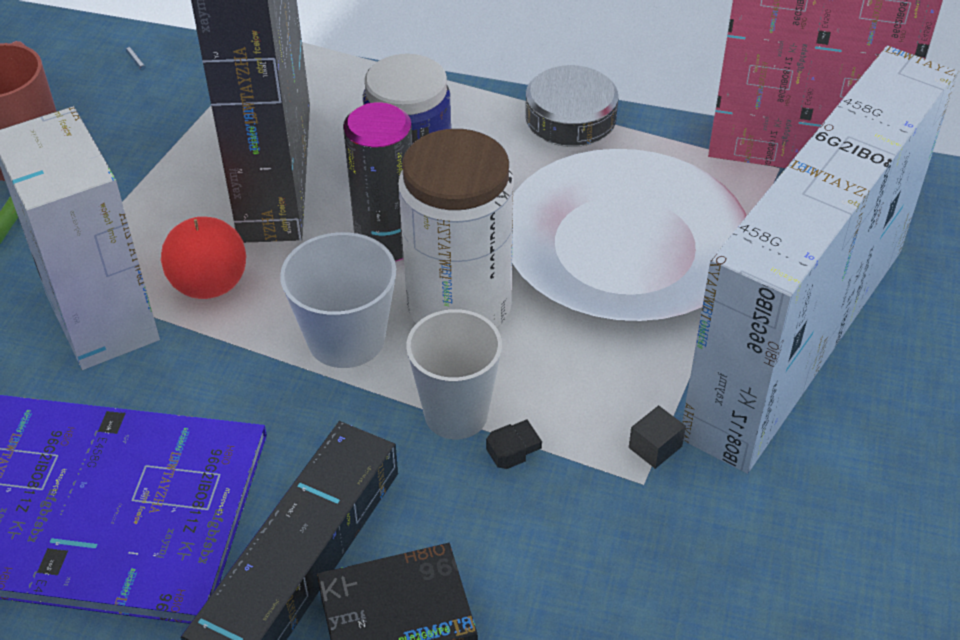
**Say how far the plug located at (512, 444) is from the block located at (656, 436).
Options: 10.4 cm | 5.0 cm | 21.7 cm**
10.4 cm

**Say how far point (211, 287) is from point (128, 78).
Options: 34.0 cm | 17.6 cm**
34.0 cm

**Say how far the can located at (377, 171) is from point (214, 106).
Options: 13.5 cm | 8.6 cm**
13.5 cm

**Say how far point (882, 290) is from point (303, 33).
Options: 84.4 cm | 158.7 cm**
158.7 cm

**Say how far point (344, 13) is from point (202, 463).
Options: 167.4 cm | 467.8 cm | 279.8 cm | 100.1 cm**
167.4 cm

**distance from camera to the plug located at (512, 444)?
Options: 95.7 cm | 182.8 cm**
95.7 cm

